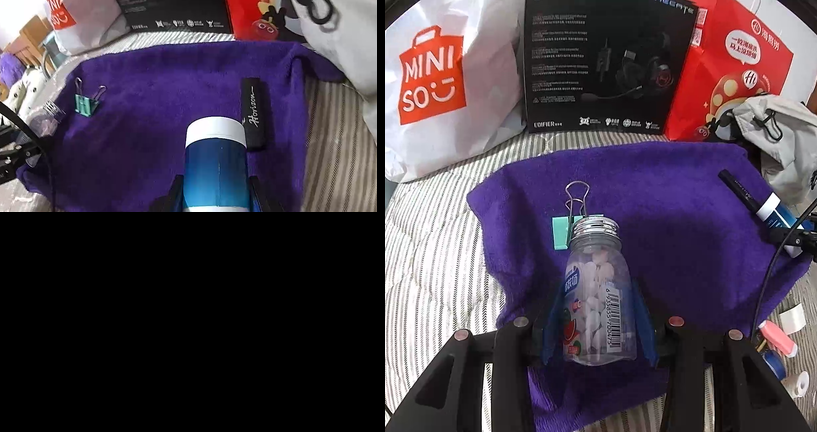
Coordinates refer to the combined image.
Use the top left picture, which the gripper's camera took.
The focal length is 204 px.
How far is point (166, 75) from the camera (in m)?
0.245
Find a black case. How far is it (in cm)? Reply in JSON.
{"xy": [254, 115], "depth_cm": 17.9}
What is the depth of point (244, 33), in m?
0.247
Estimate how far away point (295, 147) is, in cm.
13.6
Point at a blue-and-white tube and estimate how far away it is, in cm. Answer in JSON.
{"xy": [216, 179], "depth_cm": 9.2}
